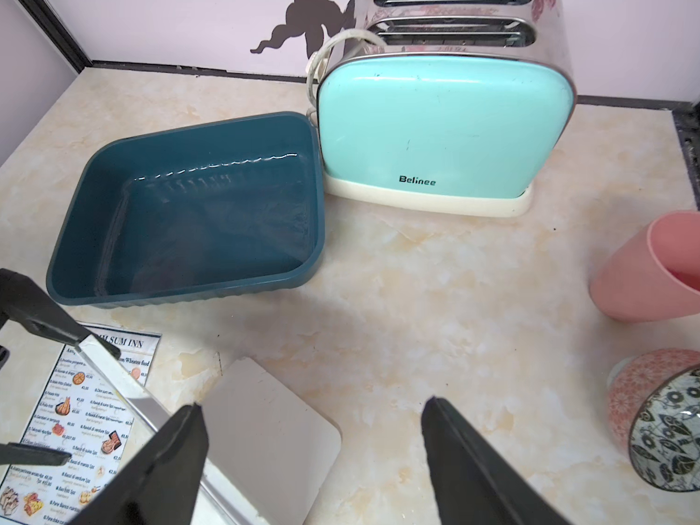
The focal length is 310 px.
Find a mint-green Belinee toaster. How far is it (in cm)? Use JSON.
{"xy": [444, 109], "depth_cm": 30.6}
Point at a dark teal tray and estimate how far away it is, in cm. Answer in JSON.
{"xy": [195, 218], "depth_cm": 49.0}
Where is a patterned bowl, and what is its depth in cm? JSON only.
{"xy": [675, 448], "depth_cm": 28.3}
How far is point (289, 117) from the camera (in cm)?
46.2
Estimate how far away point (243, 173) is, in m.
0.517
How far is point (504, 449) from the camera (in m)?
0.310
